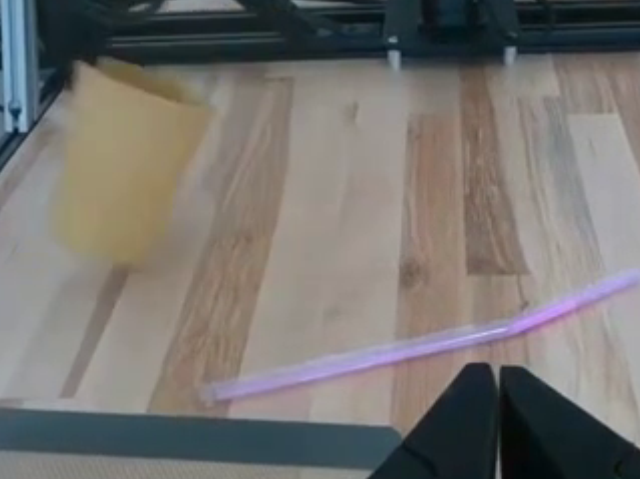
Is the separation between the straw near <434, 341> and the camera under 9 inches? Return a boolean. False
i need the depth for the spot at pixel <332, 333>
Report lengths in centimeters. Roughly 38.1 centimeters from the viewpoint.
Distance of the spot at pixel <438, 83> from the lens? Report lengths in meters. Roughly 0.570 meters.
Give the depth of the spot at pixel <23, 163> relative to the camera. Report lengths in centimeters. About 55.4 centimeters from the camera.
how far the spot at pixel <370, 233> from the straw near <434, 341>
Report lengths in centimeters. Just about 10.3 centimeters.
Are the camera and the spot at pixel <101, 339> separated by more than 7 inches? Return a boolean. True
